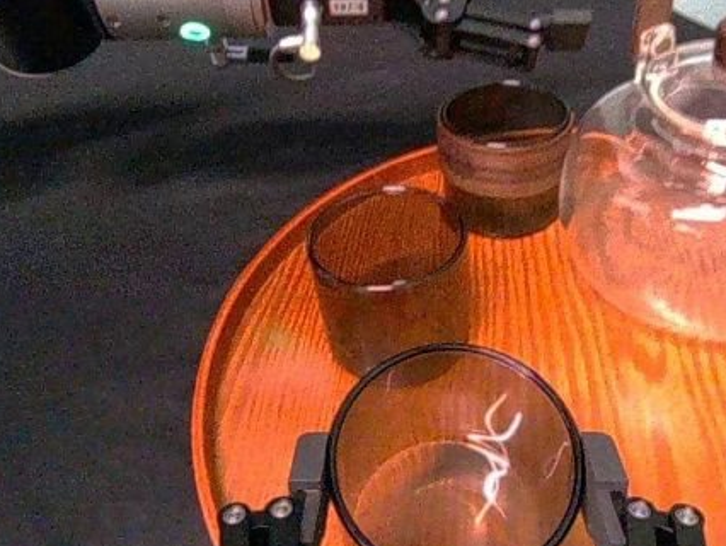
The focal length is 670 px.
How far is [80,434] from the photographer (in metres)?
0.301

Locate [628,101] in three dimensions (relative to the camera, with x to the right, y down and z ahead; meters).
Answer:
(0.118, -0.077, 0.288)

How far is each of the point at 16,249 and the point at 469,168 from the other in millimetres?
269

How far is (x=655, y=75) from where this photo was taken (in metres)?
0.276

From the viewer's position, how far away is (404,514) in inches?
8.18

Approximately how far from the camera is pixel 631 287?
0.908ft

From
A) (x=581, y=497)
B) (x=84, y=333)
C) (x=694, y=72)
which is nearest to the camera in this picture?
(x=581, y=497)

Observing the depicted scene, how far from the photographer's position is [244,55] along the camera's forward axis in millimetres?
365

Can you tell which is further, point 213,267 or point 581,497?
point 213,267

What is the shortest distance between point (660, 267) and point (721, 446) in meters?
0.073

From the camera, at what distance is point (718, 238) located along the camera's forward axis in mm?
247

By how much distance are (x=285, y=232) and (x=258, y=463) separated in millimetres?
131

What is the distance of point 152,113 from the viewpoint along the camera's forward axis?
0.521 meters

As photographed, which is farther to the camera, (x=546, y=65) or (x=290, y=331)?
(x=546, y=65)

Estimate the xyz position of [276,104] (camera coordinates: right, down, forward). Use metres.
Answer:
(-0.064, -0.126, 0.509)

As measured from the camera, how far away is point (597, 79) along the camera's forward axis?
481 millimetres

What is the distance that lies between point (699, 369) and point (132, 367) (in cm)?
25.5

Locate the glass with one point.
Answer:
(452,463)
